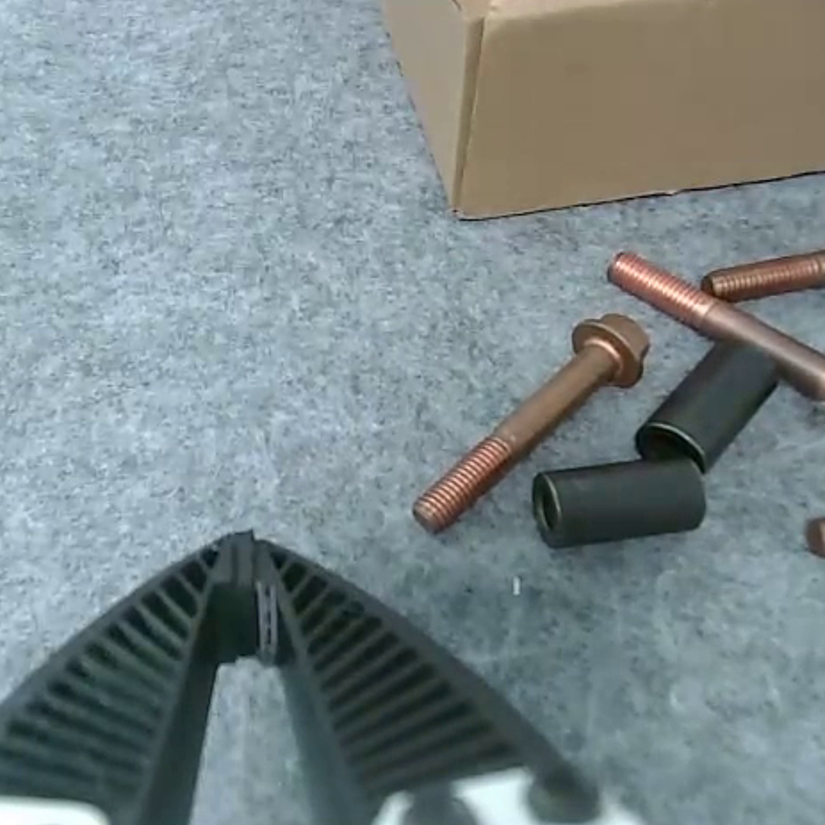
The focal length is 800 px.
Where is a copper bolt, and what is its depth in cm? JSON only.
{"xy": [610, 346], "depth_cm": 20.3}
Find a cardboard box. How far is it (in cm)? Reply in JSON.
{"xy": [558, 98], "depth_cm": 21.0}
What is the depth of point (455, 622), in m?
0.181
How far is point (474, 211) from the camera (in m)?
0.241
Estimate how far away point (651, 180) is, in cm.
24.1
